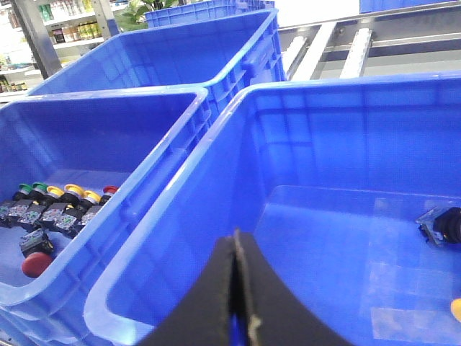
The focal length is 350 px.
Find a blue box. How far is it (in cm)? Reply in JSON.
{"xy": [223, 55], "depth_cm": 79.2}
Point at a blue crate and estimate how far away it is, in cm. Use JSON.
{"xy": [327, 169], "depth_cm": 47.0}
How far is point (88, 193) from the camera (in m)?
0.585
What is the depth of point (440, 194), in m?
0.428
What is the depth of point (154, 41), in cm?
83.9
